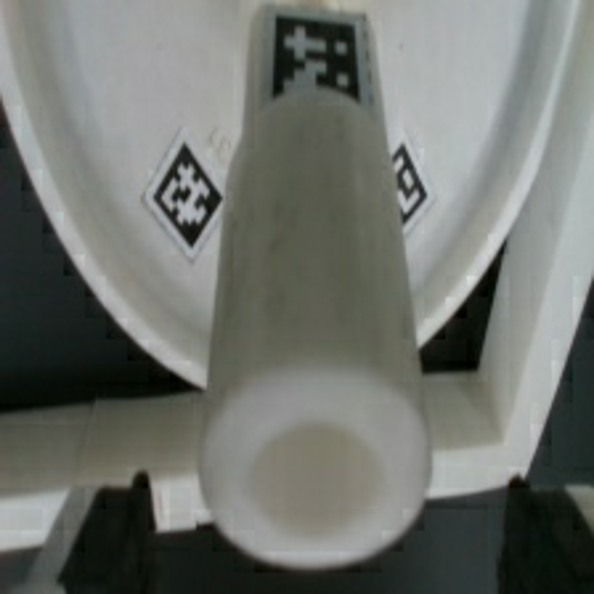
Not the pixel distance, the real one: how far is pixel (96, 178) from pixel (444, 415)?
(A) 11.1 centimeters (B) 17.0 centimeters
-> (B)
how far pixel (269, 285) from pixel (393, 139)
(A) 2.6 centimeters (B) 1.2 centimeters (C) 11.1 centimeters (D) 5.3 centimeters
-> (C)
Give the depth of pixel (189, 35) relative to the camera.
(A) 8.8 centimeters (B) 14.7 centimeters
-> (B)
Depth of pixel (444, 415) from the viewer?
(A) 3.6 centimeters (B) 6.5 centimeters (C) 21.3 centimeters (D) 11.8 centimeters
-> (C)
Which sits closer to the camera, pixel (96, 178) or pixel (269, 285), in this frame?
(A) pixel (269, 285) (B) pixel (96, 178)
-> (A)
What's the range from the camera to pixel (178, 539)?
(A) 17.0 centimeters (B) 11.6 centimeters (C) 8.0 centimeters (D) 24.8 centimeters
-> (D)
